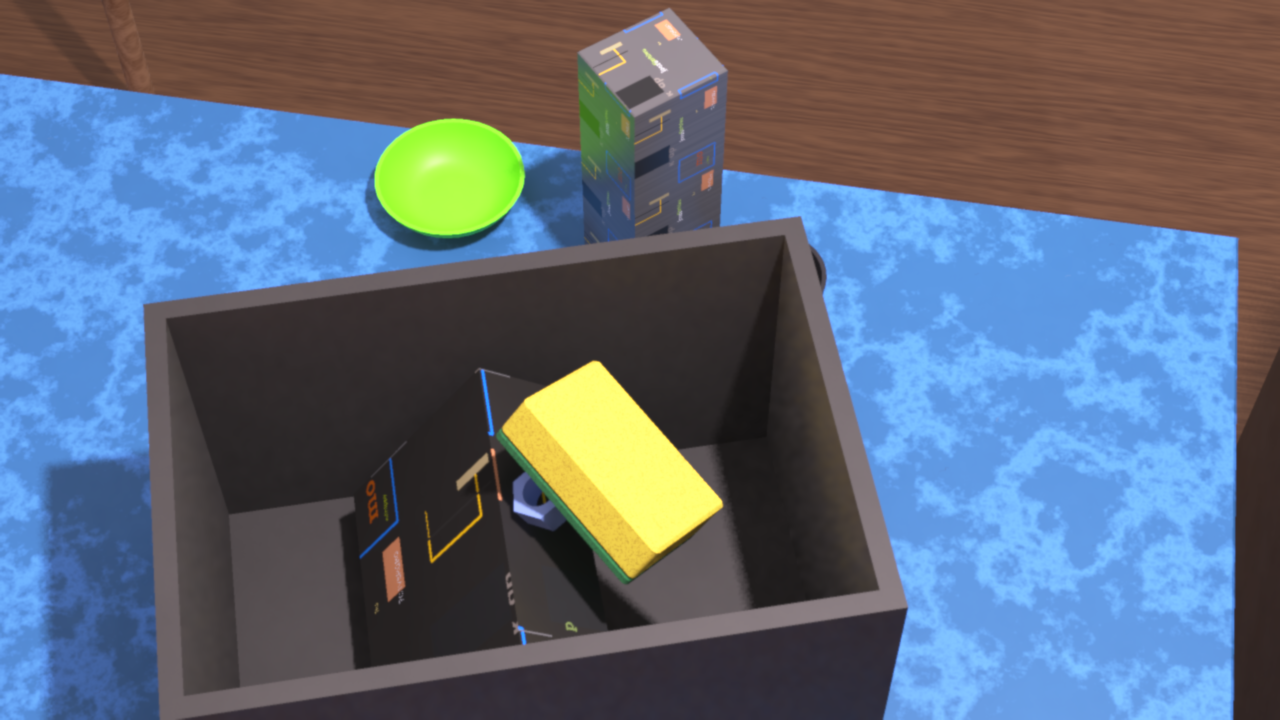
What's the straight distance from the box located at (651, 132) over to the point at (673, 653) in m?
Approx. 0.38 m
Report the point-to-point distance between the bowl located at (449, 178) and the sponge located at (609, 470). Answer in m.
Approx. 0.44 m
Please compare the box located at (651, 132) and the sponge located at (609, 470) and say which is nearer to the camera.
The sponge
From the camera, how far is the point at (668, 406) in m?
Approx. 1.32 m
